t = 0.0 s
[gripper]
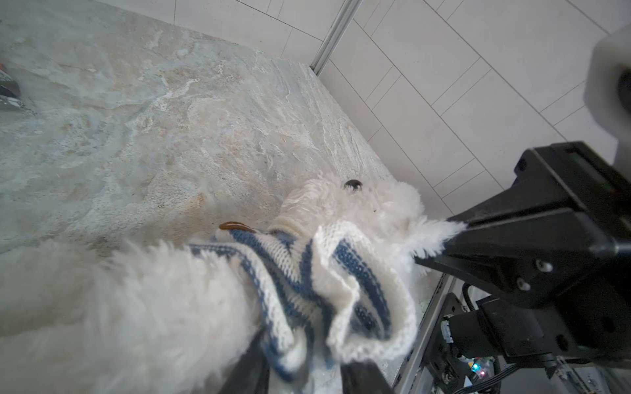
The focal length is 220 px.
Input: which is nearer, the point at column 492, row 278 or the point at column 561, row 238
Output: the point at column 561, row 238
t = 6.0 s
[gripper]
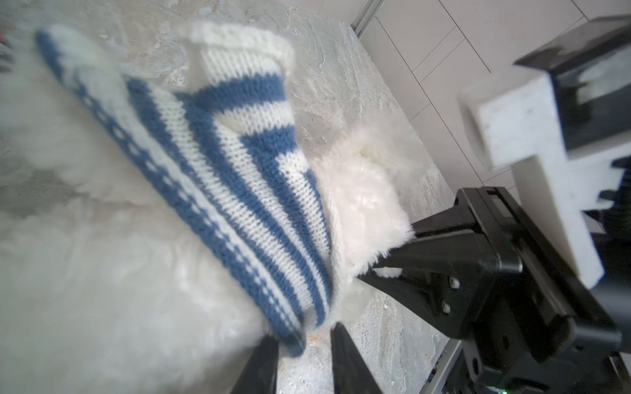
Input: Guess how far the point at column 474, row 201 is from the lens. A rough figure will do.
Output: 138 mm
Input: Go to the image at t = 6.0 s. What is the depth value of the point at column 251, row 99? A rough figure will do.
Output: 68 mm
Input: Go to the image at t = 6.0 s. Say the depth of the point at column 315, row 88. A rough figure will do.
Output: 431 mm
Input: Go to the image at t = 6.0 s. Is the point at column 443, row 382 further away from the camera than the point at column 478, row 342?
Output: yes
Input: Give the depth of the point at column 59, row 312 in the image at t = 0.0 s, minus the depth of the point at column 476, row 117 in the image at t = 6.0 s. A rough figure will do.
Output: 84 mm
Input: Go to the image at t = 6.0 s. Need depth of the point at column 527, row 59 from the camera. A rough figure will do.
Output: 83 mm
